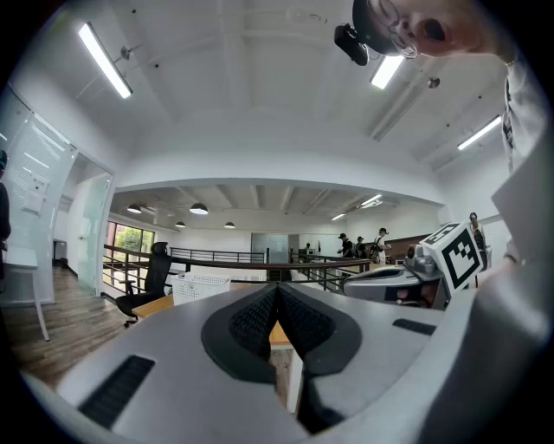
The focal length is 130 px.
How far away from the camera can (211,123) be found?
160.7cm

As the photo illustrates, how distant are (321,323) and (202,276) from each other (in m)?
1.021

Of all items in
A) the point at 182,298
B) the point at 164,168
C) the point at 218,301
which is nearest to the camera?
the point at 218,301

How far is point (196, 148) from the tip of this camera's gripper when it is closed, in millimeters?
2163

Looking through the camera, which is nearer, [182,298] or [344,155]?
[182,298]

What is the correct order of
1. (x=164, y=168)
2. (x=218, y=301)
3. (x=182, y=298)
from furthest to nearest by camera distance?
(x=164, y=168)
(x=182, y=298)
(x=218, y=301)

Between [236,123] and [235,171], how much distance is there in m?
0.800

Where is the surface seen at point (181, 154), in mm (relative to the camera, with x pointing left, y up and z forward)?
(1408, 978, 1556)

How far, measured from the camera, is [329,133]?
166.5 centimetres

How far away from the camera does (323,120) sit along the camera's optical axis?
1.674m

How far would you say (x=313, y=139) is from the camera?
64.28 inches

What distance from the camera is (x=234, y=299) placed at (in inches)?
3.01

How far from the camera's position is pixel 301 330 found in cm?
7.3

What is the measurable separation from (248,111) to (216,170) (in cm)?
105.5

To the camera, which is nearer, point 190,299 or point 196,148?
point 190,299

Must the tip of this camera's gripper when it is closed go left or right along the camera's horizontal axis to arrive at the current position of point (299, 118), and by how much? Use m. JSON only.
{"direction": "right", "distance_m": 0.333}

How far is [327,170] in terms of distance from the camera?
1598 mm

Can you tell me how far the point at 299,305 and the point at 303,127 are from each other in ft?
6.986

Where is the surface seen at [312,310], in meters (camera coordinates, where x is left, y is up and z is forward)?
(-0.022, -0.054, 0.069)

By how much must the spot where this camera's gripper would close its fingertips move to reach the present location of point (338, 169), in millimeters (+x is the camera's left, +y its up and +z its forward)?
(-821, 752, 1502)

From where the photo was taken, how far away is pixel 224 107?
1.621m

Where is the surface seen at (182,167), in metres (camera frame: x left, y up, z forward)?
(1.338, 0.754, 1.539)

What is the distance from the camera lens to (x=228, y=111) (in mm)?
1617

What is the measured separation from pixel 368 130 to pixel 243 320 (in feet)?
9.362

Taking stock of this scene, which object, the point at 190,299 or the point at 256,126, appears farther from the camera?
the point at 256,126

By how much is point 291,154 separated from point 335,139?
2.545ft

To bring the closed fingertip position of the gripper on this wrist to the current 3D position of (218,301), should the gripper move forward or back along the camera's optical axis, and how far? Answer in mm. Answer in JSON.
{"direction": "back", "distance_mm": 37}
